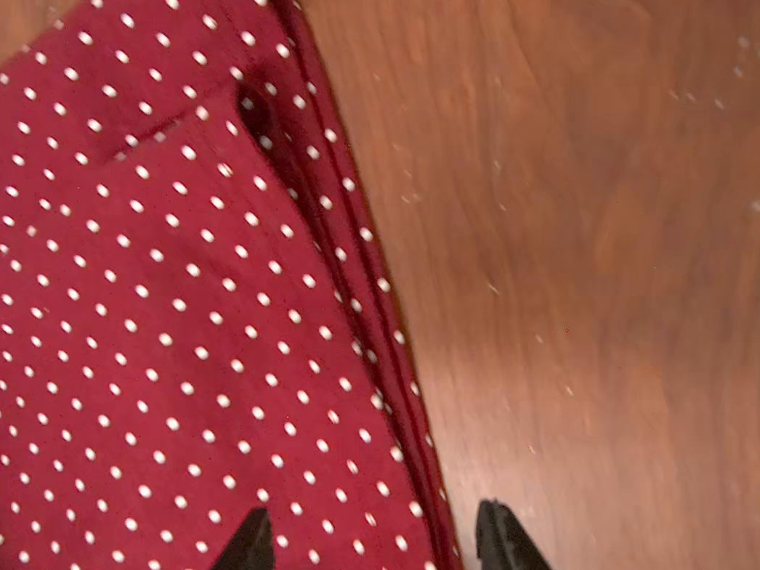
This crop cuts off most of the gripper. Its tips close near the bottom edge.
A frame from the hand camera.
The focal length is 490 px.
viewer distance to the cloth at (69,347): 185mm.
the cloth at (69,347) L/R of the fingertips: Left.
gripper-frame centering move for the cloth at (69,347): Left: 124mm / down: 21mm.
